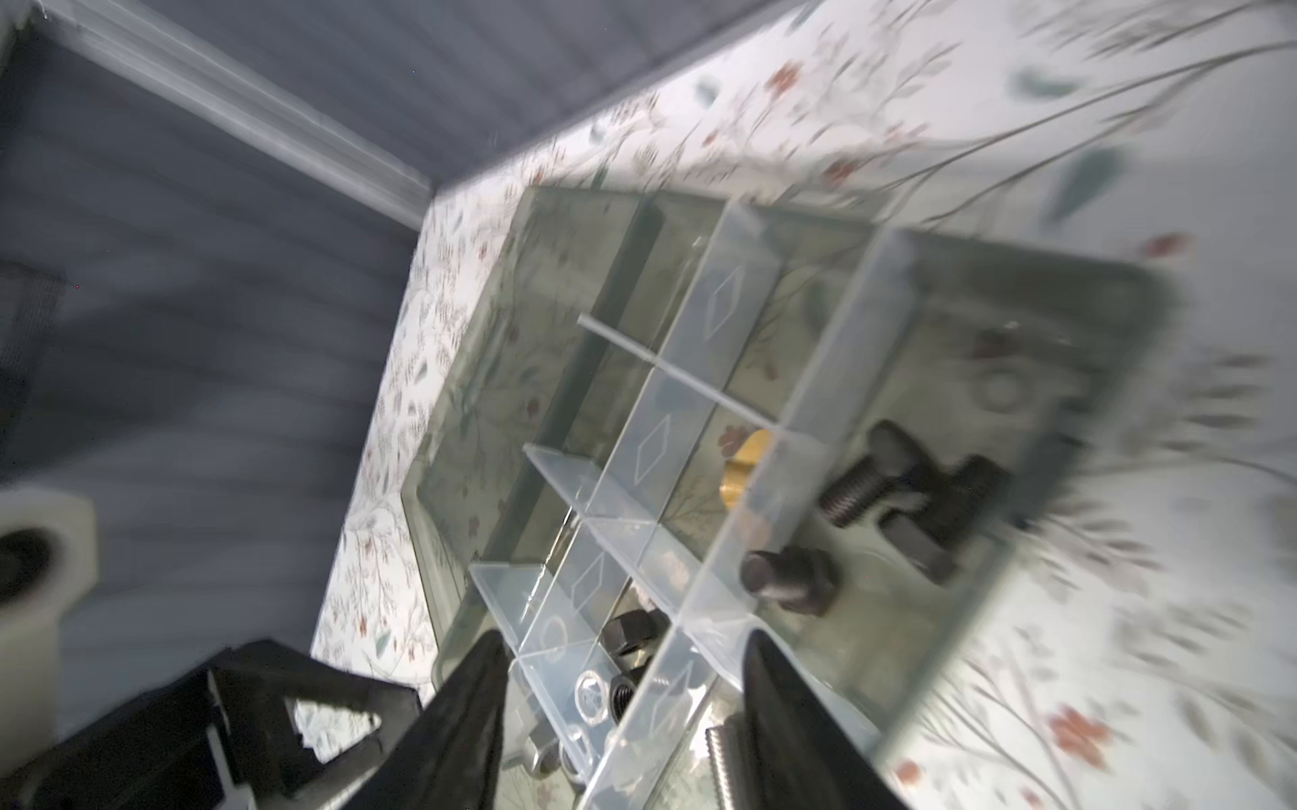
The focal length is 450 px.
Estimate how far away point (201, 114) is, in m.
0.502
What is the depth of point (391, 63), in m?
0.434
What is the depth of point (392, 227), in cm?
64.9
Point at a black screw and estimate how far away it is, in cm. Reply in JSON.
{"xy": [898, 465], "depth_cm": 15.5}
